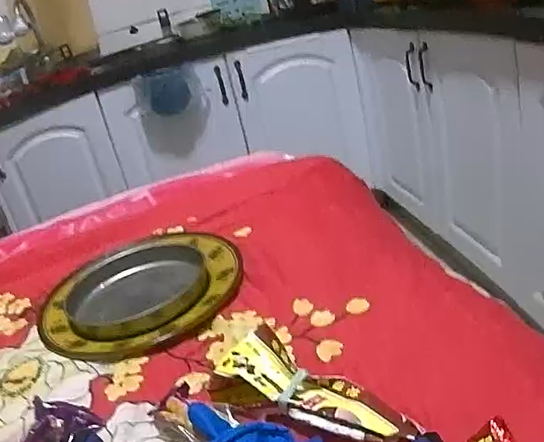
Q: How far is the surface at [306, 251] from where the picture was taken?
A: about 45.6 cm
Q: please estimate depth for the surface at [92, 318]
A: about 43.2 cm
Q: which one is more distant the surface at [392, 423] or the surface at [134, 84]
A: the surface at [134, 84]
